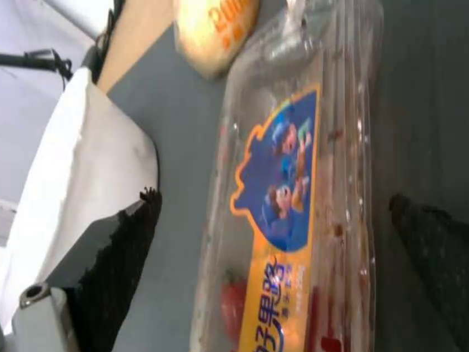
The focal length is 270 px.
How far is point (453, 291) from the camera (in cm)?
8.6
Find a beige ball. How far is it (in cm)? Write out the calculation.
Position in the image: (214, 28)
Opposite edges: (176, 38), (245, 38)
Span in the image = 245 - 176 = 69 px
Physical span ≈ 6.4 cm
Distance = focal length · physical span / span in the image = 270 · 6.4 / 69 = 25.0 cm
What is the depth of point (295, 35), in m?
0.180
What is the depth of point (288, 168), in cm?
15.0
